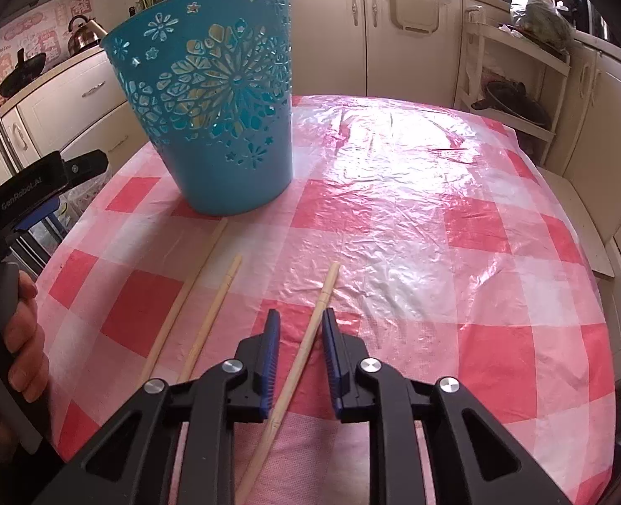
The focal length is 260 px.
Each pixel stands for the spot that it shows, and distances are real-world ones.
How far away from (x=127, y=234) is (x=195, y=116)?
5.37 inches

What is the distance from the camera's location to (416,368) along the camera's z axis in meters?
0.110

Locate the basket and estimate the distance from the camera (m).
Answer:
(219, 114), 0.125 m

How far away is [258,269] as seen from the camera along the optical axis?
15.8 cm

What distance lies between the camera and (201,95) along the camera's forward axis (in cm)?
11.1

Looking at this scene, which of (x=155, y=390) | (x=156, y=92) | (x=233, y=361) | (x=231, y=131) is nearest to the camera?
(x=155, y=390)

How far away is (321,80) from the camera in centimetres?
91.7

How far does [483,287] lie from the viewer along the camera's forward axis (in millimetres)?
133

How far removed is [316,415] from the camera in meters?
0.101

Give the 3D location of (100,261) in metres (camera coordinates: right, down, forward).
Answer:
(-0.186, 0.007, 0.170)

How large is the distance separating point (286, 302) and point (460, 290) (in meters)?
0.104

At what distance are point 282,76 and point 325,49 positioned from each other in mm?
968

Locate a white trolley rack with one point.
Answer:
(517, 122)

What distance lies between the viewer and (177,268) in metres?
0.161

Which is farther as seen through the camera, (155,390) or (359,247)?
(359,247)

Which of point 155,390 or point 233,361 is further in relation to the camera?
point 233,361

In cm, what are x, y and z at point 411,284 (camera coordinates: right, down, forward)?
(5.9, 1.8, 14.1)

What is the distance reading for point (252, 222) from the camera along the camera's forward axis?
0.606 feet

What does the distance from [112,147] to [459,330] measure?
4.674 feet
